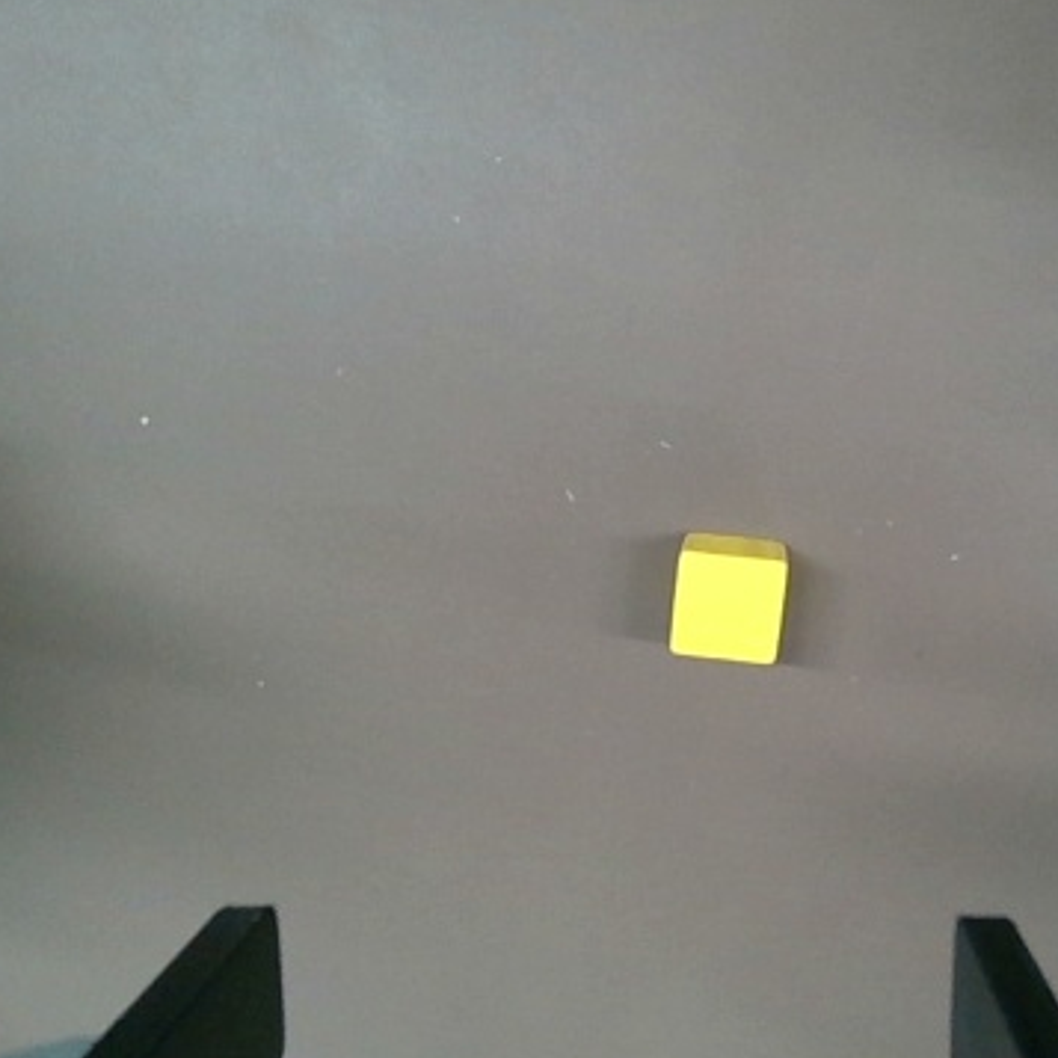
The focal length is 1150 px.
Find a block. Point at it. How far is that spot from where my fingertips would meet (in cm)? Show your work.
Where the fingertips would meet: at (628, 943), depth ≈ 16.4 cm
Block: at (727, 600), depth ≈ 52.7 cm
Ahead = object depth − fingertip depth = 52.7 − 16.4 = 36.3 cm
Right of the fingertips ≈ 2.2 cm
Down from the fingertips ≈ -2.6 cm
Distance = √(ahead² + right² + down²) = √(36.3² + 2.2² + (-2.6)²) = 36.5 cm
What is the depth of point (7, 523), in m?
0.591
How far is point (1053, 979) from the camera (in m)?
0.605
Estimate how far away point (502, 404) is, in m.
0.564
